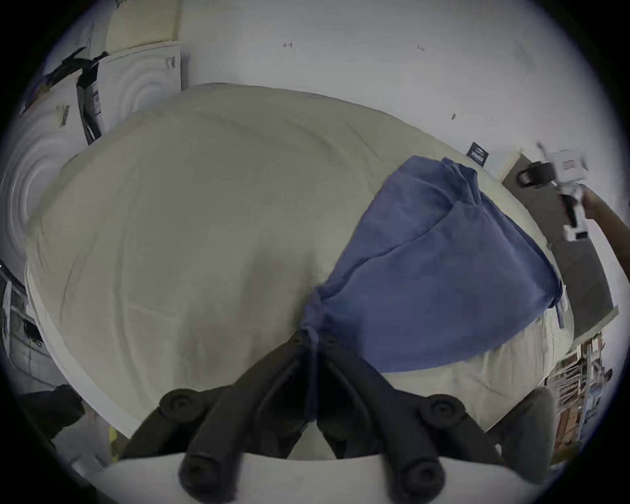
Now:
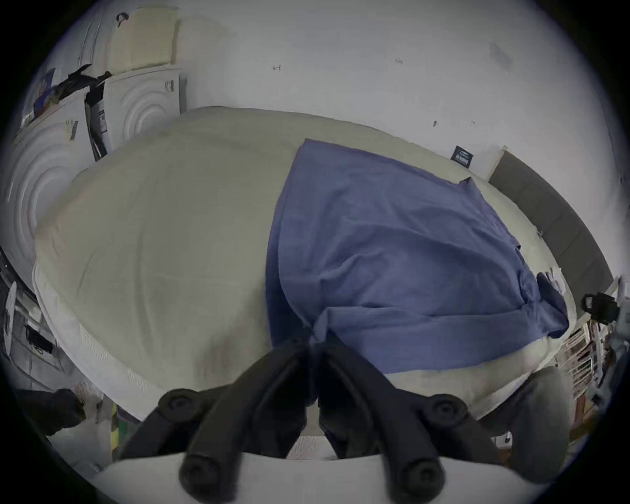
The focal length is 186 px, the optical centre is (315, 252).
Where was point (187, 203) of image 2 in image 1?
[174, 204]
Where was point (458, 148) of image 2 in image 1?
[474, 144]
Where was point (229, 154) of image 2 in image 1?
[229, 137]
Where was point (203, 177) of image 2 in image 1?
[196, 166]
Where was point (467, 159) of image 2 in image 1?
[482, 157]
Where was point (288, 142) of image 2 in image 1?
[300, 124]
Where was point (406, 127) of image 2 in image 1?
[422, 117]
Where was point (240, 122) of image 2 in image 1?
[244, 100]
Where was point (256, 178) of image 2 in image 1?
[262, 171]
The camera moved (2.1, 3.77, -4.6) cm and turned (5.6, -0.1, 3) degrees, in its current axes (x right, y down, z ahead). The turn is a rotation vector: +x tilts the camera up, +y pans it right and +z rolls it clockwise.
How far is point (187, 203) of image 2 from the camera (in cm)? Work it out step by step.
Match in image 1: (174, 204)
Lens distortion: too large to triangulate
Depth by eye ≈ 20.2 cm
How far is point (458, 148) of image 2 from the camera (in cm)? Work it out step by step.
Match in image 1: (474, 144)
Lens distortion: too large to triangulate
Depth by eye ≈ 87.1 cm
